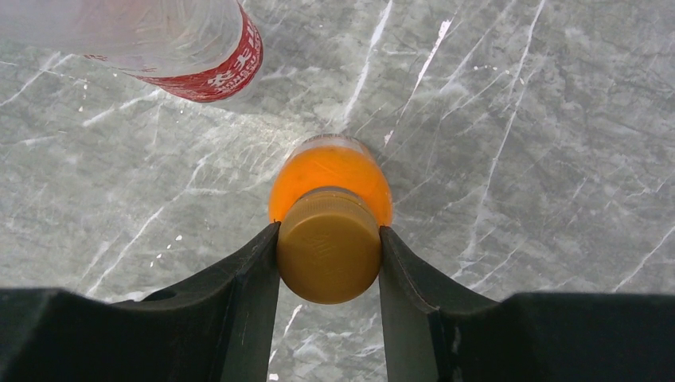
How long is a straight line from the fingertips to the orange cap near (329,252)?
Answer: approx 0.022 m
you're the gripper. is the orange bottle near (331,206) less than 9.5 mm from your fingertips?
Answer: no
